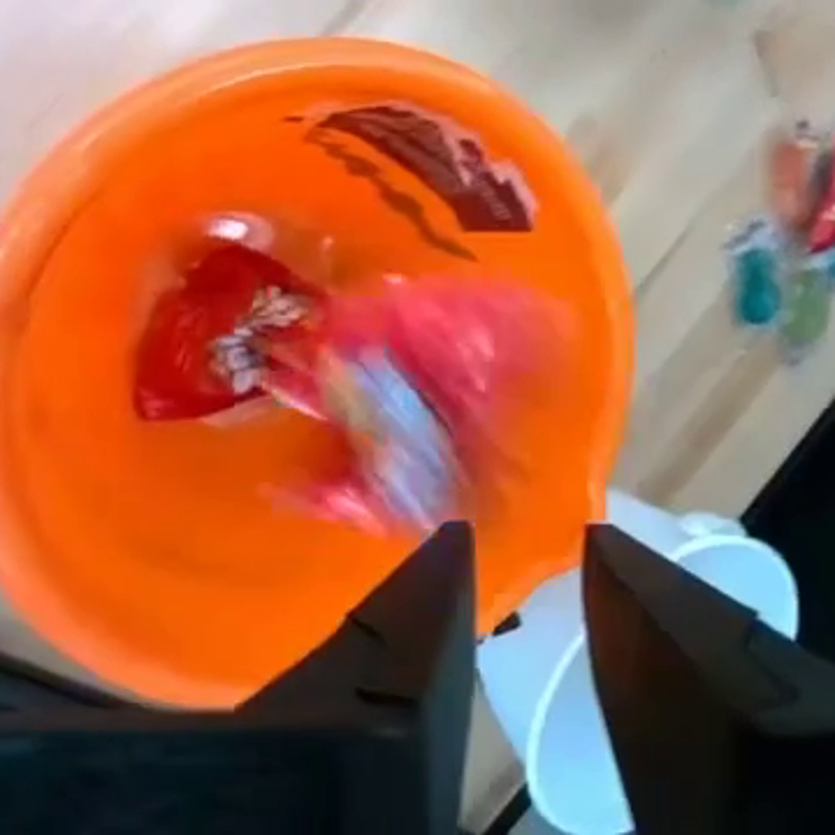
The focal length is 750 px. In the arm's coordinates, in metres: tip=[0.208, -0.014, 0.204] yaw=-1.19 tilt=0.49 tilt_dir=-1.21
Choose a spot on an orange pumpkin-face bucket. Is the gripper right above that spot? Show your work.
Orange pumpkin-face bucket: pixel (19, 302)
Going straight down, the gripper lands at: (238, 311)
Gap right in the picture ≈ -0.063 m
Gap up in the picture ≈ 0.029 m
Picture right, in the arm's axes = (cos(yaw), sin(yaw)) = (cos(-1.19), sin(-1.19)) = (0.372, -0.928)
Picture up, in the arm's axes = (-sin(yaw), cos(yaw)) = (0.928, 0.372)
Move = gap right × picture right + gap up × picture up = -0.063 × (0.372, -0.928) + 0.029 × (0.928, 0.372) = (0.003, 0.069) m
Goal = tip + move = (0.208, -0.014) + (0.003, 0.069) = (0.211, 0.055) m
Distance to move = √(0.003² + 0.069²) = 0.069 m
Lined up (within 0.02 m)? 0.069 ≥ 0.02, so no
